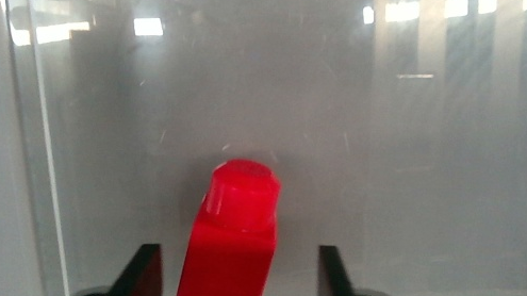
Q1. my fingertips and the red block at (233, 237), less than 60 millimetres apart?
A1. yes

